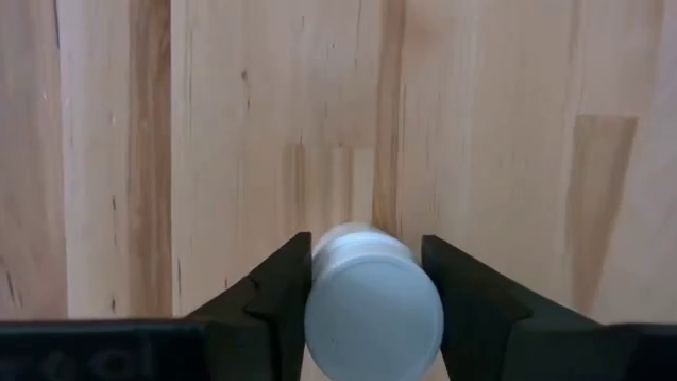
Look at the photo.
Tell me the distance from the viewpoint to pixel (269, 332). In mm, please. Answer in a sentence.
Relative to the camera, pixel (269, 332) sits at a depth of 63mm.

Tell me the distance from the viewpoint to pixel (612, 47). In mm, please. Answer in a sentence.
Relative to the camera, pixel (612, 47) sits at a depth of 179mm.

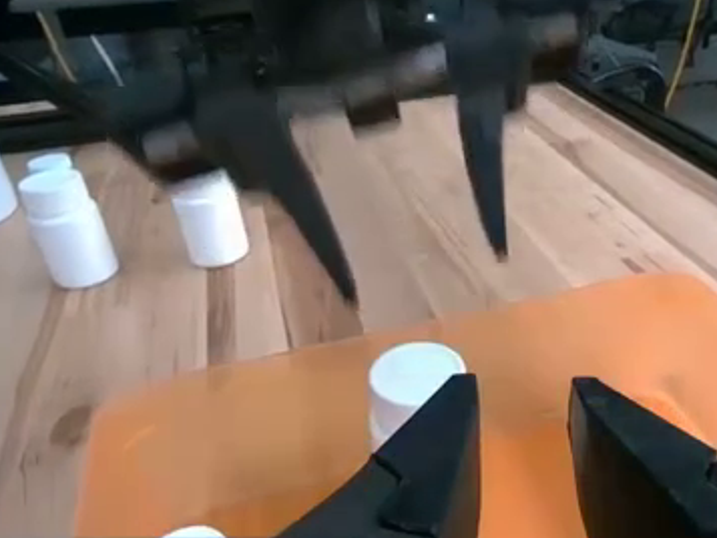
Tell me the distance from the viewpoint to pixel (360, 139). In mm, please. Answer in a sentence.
Relative to the camera, pixel (360, 139) sits at a depth of 637mm.

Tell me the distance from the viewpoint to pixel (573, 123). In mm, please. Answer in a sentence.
Relative to the camera, pixel (573, 123) sits at a depth of 625mm.

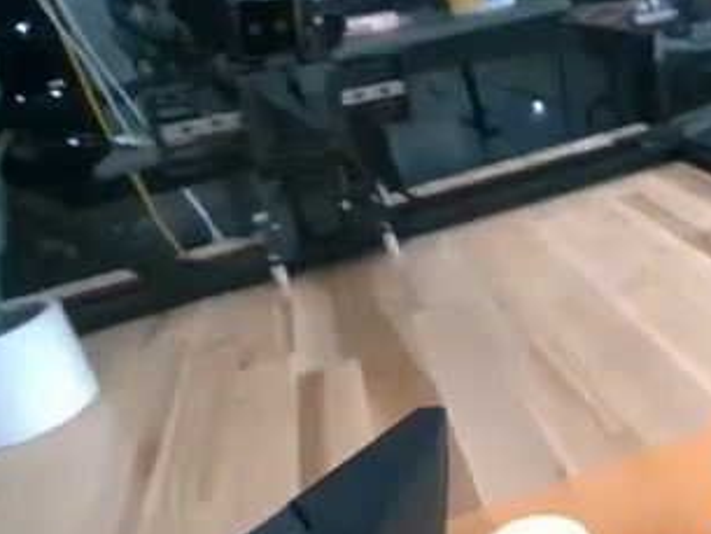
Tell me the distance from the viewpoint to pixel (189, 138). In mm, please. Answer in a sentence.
Relative to the camera, pixel (189, 138) sits at a depth of 552mm.

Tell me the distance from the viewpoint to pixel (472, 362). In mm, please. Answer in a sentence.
Relative to the camera, pixel (472, 362) sits at a depth of 470mm.

